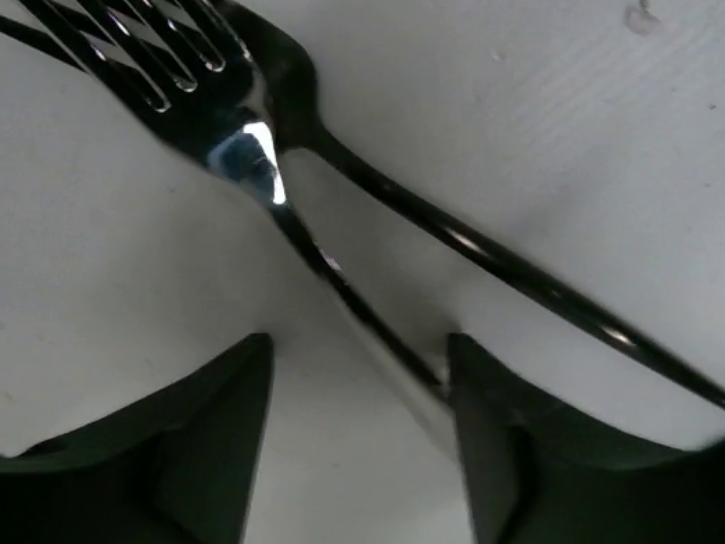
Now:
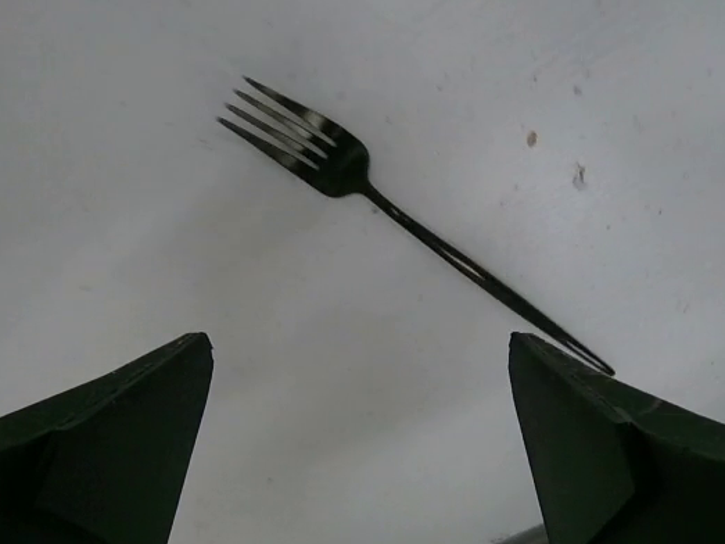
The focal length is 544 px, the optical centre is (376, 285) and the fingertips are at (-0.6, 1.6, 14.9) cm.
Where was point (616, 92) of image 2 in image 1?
out of view
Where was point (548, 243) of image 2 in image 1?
[586, 158]
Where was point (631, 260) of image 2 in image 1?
out of view
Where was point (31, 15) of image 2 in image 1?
out of view
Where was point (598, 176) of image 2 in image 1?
out of view
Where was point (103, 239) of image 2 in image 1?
out of view
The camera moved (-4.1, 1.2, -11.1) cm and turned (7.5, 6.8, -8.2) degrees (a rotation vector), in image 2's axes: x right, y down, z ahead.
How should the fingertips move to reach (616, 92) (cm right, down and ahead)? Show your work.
In image 1: out of view, so can't triangulate
Depth ≈ 21.1 cm
Right of the camera = (x − centre x) × depth / focal length = (616 − 376) × 21.1 / 544 = 9.3 cm
Down from the camera = (y − centre y) × depth / focal length = (92 − 285) × 21.1 / 544 = -7.5 cm
From the fingertips = (right, down, depth) − fingertips = (9.3, -7.5, 21.1) − (-0.6, 1.6, 14.9) = (9.9, -9.1, 6.2) cm
Between the fingers? no
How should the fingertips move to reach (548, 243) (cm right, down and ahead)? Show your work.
In image 1: (586, 158)
Lens distortion: small
With the camera's turn undone = (586, 158) rotated by (-7.5, -6.8, 8.2) degrees = (522, 259)
Parallax in x = 522 − 548 = -26 px
Pixels from centre = 522 − 376 = 146 px
Depth = (focal length × move right − pixels from centre × move ahead) / parallax = (544 × (-4.1) − 146 × (-11.1)) / (-26) = (-2230.4 − (-1620.6)) / (-26) = -609.8 / (-26) = 23.5 cm
Right of the camera = (x − centre x) × depth / focal length = (548 − 376) × 23.5 / 544 = 7.4 cm
Down from the camera = (y − centre y) × depth / focal length = (243 − 285) × 23.5 / 544 = -1.8 cm
From the fingertips = (right, down, depth) − fingertips = (7.4, -1.8, 23.5) − (-0.6, 1.6, 14.9) = (8.0, -3.4, 8.6) cm
Between the fingers? no
